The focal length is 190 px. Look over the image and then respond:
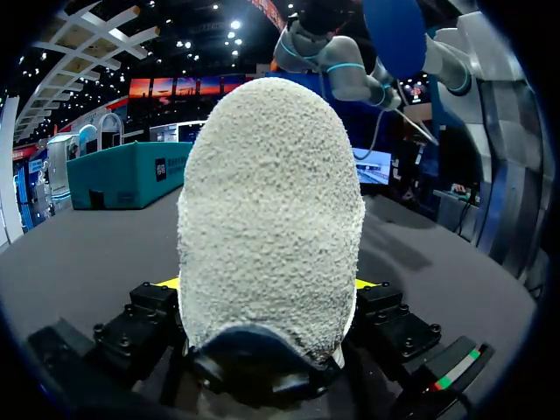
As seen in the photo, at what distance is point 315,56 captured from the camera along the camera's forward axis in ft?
1.045

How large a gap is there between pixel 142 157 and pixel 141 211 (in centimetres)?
11.2

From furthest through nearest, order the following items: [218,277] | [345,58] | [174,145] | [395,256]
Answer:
[174,145] → [345,58] → [395,256] → [218,277]

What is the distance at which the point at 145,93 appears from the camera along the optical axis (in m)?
3.747

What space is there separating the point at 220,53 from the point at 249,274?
6259 mm

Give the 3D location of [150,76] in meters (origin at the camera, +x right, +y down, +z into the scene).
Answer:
(-3.698, -3.988, 3.567)

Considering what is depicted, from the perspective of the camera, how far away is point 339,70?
32.1cm

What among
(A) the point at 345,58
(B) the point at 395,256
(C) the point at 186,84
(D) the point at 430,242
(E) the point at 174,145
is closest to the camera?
(B) the point at 395,256

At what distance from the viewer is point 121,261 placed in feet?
0.506

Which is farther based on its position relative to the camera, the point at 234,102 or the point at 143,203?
the point at 143,203

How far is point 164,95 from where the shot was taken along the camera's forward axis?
3975 millimetres

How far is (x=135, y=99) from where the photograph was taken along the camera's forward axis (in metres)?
3.691

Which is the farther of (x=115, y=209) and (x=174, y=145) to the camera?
(x=174, y=145)

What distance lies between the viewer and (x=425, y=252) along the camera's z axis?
0.180m

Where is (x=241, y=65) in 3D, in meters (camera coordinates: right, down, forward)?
(-0.942, -4.276, 4.245)

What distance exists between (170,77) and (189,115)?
1535 mm

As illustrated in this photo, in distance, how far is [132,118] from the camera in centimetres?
388.0

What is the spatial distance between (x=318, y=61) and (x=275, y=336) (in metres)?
0.493

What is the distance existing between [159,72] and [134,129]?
191.1 cm

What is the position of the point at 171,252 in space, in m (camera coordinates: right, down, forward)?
(-0.118, 0.051, 0.188)

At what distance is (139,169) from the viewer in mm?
303

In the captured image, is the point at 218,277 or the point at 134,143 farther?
the point at 134,143

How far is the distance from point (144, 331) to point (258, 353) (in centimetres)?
4.3
